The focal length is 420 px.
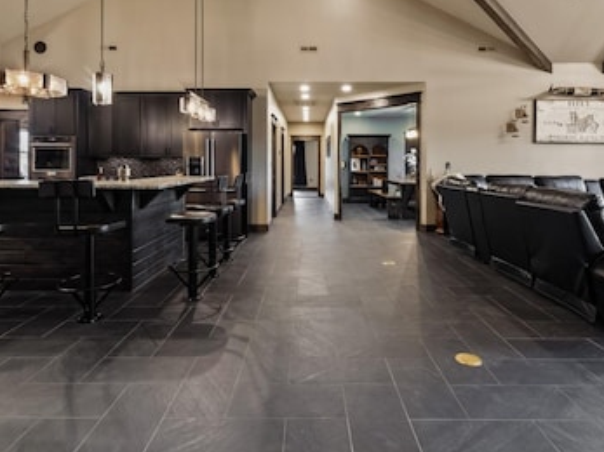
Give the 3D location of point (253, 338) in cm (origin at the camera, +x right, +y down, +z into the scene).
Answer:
(-32, 72, 293)

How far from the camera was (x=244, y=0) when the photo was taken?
6741 mm

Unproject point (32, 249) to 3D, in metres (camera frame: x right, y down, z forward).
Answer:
(-2.42, 0.18, 3.86)

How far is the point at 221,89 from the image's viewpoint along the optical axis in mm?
6697

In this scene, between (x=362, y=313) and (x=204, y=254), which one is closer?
(x=362, y=313)

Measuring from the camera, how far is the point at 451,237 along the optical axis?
19.9 ft

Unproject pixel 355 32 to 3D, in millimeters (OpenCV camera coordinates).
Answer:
(929, -3341, 6856)

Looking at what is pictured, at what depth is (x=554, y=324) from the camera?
10.4ft

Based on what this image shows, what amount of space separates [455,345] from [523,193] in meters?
1.79

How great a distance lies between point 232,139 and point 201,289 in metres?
3.25

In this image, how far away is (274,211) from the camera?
8.71 metres

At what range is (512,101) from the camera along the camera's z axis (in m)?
7.12

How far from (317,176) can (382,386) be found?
14.6 metres

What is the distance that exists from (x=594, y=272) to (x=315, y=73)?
17.2 feet

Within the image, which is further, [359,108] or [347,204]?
[347,204]

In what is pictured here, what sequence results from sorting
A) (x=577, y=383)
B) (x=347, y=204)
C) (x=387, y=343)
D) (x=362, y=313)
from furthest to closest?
(x=347, y=204)
(x=362, y=313)
(x=387, y=343)
(x=577, y=383)

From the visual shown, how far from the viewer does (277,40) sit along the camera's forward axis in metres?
6.85

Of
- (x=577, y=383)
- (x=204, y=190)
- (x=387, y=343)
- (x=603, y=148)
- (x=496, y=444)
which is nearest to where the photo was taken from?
(x=496, y=444)

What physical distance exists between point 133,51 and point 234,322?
18.7ft

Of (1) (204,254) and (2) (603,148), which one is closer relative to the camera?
(1) (204,254)

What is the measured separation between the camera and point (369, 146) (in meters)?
12.3

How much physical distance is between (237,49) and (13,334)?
5454mm

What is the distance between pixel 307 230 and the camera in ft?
23.9
